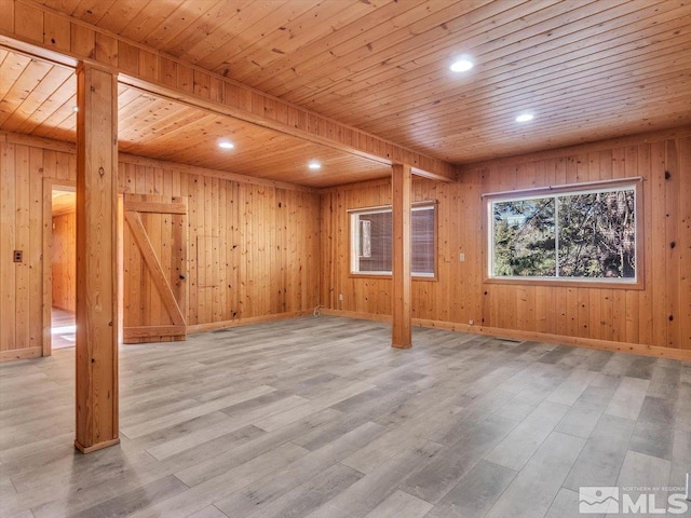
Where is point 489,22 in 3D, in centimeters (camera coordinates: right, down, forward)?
(94, -155, 251)

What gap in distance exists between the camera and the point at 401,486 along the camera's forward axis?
6.72ft

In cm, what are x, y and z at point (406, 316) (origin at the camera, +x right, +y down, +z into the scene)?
(83, 78, 522)

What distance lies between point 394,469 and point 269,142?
4.18 metres

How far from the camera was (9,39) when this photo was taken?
224 cm

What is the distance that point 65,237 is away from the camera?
9.22m

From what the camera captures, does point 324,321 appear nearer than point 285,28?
No

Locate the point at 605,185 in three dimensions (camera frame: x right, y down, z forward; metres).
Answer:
(3.43, -0.98, 5.08)

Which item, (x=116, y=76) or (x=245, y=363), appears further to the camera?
(x=245, y=363)

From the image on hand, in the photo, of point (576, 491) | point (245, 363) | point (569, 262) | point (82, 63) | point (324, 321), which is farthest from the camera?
point (324, 321)

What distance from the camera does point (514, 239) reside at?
612 centimetres

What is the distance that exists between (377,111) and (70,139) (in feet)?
13.1

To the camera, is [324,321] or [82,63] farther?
[324,321]

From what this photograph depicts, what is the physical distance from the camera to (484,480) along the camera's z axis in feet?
6.89

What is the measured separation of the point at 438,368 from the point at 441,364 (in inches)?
7.4

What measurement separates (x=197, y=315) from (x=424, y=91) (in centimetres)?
496

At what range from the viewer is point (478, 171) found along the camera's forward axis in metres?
6.25

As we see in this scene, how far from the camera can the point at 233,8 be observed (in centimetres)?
238

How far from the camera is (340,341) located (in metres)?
5.61

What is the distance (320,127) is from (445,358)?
120 inches

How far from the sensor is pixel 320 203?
8.56 meters

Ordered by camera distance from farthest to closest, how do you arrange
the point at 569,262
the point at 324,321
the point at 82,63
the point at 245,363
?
the point at 324,321 > the point at 569,262 > the point at 245,363 > the point at 82,63

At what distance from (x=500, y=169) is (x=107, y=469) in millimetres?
5981
